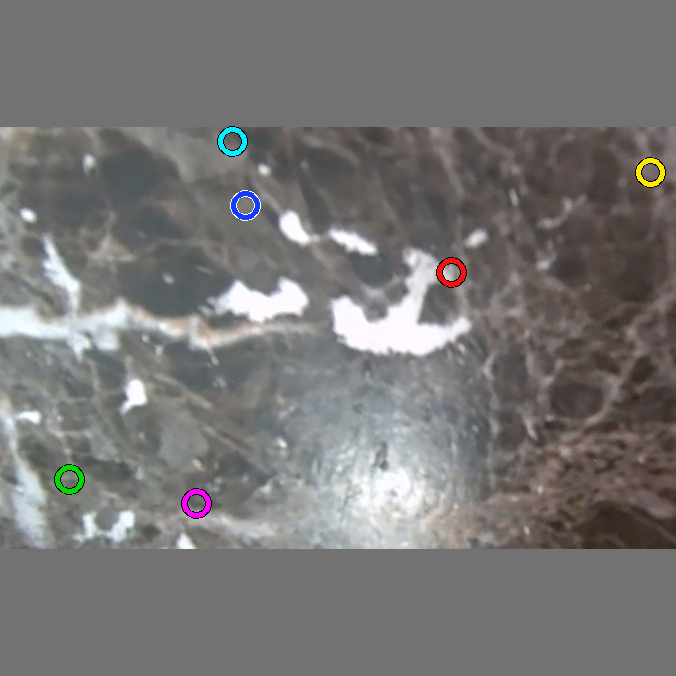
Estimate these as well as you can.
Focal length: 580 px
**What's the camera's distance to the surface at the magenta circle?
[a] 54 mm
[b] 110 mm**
[b] 110 mm

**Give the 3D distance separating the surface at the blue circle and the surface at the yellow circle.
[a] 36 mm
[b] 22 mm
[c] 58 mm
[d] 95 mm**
[c] 58 mm

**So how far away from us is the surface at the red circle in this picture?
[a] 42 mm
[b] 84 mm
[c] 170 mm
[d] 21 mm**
[b] 84 mm

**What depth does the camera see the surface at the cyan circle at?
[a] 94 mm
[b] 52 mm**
[a] 94 mm

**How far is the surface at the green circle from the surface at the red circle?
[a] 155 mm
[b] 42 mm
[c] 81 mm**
[c] 81 mm

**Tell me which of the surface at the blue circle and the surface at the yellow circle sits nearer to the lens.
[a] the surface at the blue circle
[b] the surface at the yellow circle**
[b] the surface at the yellow circle

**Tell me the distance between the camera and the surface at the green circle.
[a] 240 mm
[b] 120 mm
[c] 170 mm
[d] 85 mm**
[b] 120 mm

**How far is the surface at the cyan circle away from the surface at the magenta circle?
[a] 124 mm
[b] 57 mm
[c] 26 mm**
[b] 57 mm

